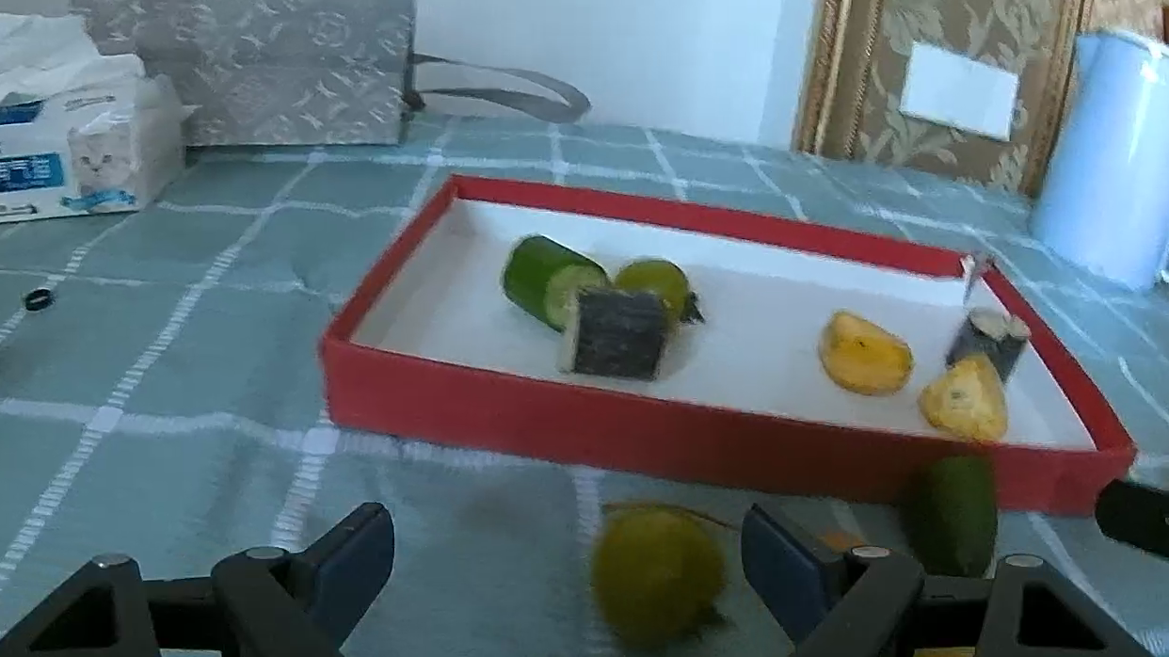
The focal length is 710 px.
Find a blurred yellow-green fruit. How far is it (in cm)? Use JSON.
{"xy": [657, 591], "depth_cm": 16.3}
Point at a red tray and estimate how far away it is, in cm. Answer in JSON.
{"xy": [671, 440], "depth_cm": 22.0}
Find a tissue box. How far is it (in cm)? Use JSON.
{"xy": [69, 163], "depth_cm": 34.2}
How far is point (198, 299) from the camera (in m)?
0.29
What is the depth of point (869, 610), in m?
0.08
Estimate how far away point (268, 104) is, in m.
0.47
